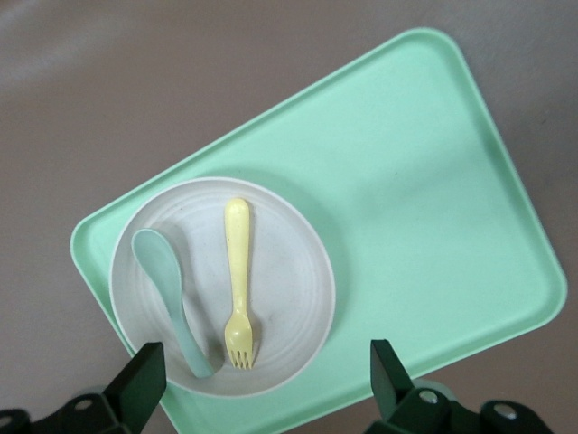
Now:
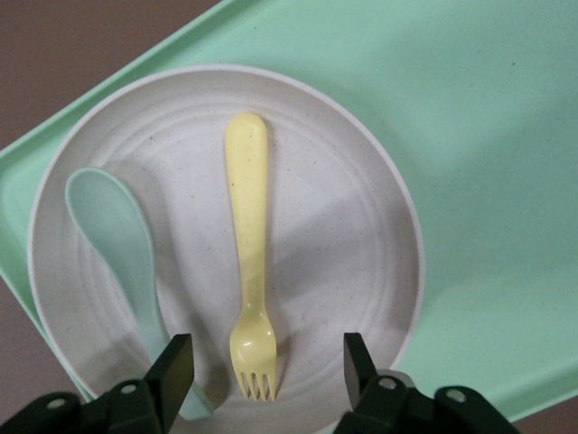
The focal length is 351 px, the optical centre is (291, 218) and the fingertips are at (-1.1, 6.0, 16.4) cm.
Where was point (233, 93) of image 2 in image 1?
[229, 187]
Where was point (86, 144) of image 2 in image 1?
[143, 214]
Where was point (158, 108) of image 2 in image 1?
[186, 194]
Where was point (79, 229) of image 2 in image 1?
[138, 262]
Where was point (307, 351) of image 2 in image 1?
[272, 339]
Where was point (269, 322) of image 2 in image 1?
[248, 321]
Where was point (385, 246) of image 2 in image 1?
[318, 278]
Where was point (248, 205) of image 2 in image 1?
[237, 252]
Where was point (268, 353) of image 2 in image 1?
[248, 339]
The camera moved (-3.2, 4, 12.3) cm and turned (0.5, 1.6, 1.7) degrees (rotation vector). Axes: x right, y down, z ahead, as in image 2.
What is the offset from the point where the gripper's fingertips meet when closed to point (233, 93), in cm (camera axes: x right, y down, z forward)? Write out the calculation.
Same point in image 1: (229, 187)
Lens distortion: small
Without the rotation = (229, 187) rotated by (-0.5, -1.6, -1.7) degrees = (218, 192)
Parallax in y = 192 - 93 = 99 px
Pixels from centre = 192 - 218 = -26 px
Depth = (focal length × move down - pixels from centre × move ahead) / parallax = (351 × 4 - (-26) × 12.3) / 99 = (1404 - (-319.8)) / 99 = 1723.8 / 99 = 17.4 cm
Right of the camera = (x - centre x) × depth / focal length = (233 - 291) × 17.4 / 351 = -2.9 cm
Down from the camera = (y - centre y) × depth / focal length = (93 - 218) × 17.4 / 351 = -6.2 cm
From the fingertips = (right, down, depth) - fingertips = (-2.9, -6.2, 17.4) - (-1.1, 6.0, 16.4) = (-1.8, -12.2, 1.0) cm
Between the fingers? no
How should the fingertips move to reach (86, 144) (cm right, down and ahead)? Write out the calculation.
Same point in image 1: (143, 214)
Lens distortion: small
Without the rotation = (143, 214) rotated by (-0.5, -1.6, -1.7) degrees = (131, 222)
Parallax in y = 222 - 144 = 78 px
Pixels from centre = 222 - 218 = 4 px
Depth = (focal length × move down - pixels from centre × move ahead) / parallax = (351 × 4 - 4 × 12.3) / 78 = (1404 - 49.2) / 78 = 1354.8 / 78 = 17.4 cm
Right of the camera = (x - centre x) × depth / focal length = (86 - 291) × 17.4 / 351 = -10.2 cm
Down from the camera = (y - centre y) × depth / focal length = (144 - 218) × 17.4 / 351 = -3.7 cm
From the fingertips = (right, down, depth) - fingertips = (-10.2, -3.7, 17.4) - (-1.1, 6.0, 16.4) = (-9.1, -9.7, 1.0) cm
Between the fingers? no
